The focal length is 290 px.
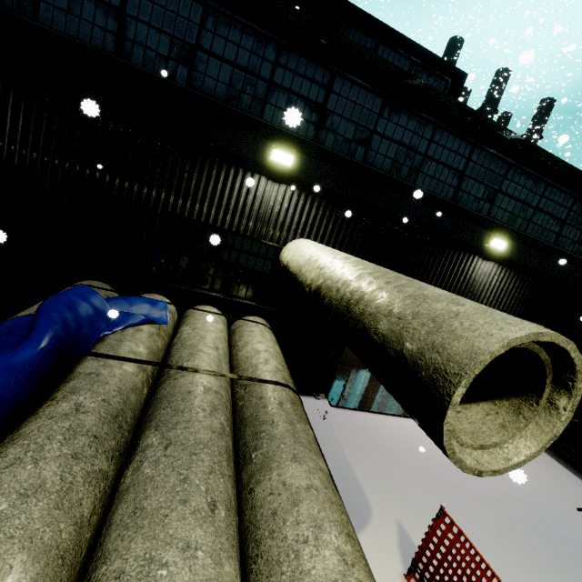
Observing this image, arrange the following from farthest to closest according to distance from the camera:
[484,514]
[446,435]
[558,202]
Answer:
[558,202], [484,514], [446,435]

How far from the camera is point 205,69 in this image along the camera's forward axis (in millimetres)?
5512

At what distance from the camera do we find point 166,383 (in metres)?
3.66

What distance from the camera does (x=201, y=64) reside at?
5477 millimetres

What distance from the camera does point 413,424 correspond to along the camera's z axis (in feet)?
26.4

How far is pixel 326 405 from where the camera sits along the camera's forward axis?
24.9 feet

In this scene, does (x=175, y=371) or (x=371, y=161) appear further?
(x=371, y=161)

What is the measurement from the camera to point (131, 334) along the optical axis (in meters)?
4.22

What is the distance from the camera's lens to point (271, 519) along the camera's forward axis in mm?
2389

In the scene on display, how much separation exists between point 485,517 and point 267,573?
5652 millimetres

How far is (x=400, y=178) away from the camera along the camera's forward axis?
6.96m

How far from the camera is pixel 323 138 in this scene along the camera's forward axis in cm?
632

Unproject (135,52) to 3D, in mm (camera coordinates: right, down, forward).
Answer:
(-2776, -4275, 5211)

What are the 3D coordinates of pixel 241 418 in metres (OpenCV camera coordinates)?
(-0.63, 1.62, 3.70)

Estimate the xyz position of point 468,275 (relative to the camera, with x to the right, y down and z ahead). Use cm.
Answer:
(489, -41, 800)

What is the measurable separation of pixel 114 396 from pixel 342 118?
6.54 meters

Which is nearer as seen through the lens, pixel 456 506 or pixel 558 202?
pixel 456 506

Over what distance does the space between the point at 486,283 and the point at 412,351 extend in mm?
7694

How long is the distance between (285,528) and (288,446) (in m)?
0.80

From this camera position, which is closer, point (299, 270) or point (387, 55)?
point (299, 270)

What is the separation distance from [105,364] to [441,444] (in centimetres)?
347

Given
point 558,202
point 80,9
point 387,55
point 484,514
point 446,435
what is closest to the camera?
point 446,435

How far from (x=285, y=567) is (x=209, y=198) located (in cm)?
576
